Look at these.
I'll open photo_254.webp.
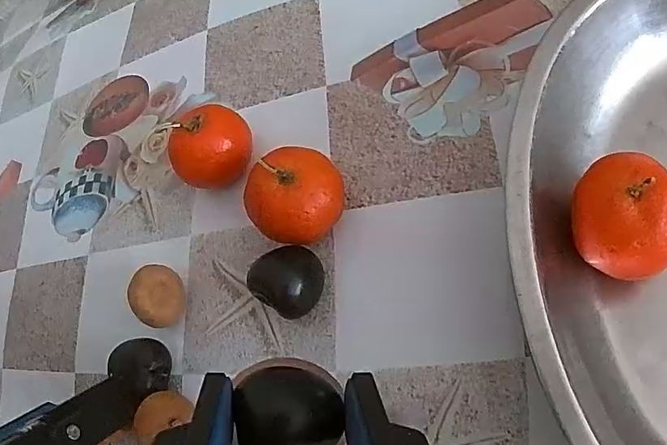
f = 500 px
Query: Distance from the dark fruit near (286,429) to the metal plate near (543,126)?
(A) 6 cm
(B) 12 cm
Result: B
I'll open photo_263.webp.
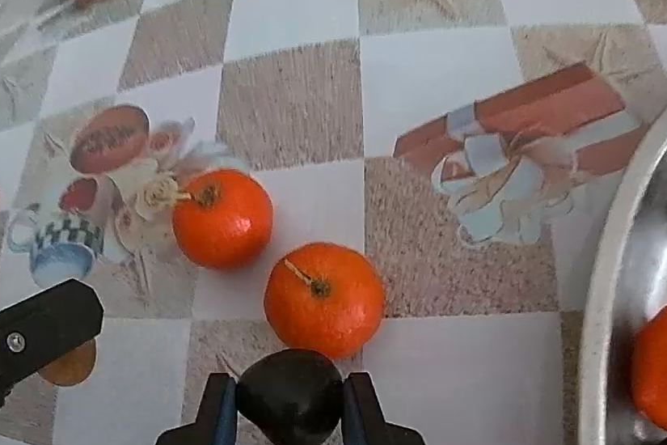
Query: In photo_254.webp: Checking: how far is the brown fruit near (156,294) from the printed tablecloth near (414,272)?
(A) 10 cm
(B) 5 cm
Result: A
